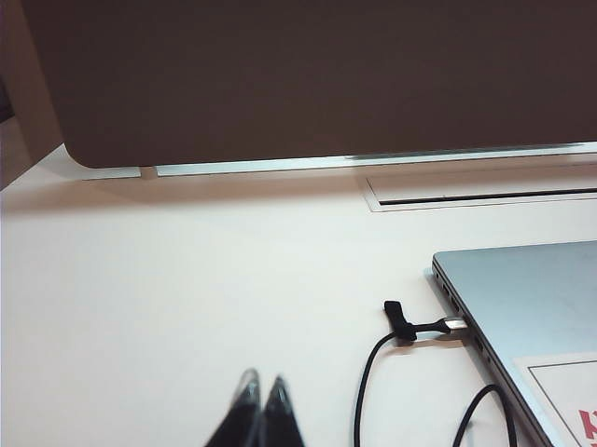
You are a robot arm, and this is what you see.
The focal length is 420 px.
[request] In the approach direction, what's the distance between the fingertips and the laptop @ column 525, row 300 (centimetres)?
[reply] 19.6 centimetres
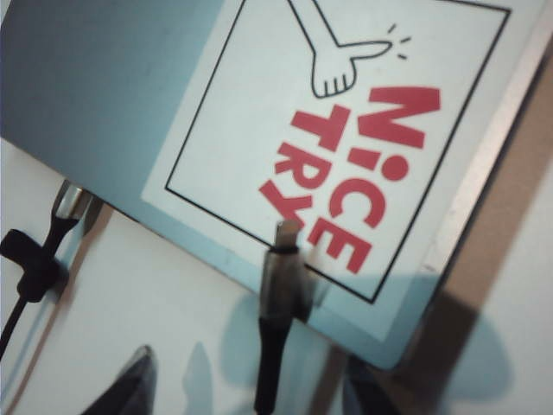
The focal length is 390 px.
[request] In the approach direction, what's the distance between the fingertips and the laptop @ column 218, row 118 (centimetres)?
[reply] 5.8 centimetres
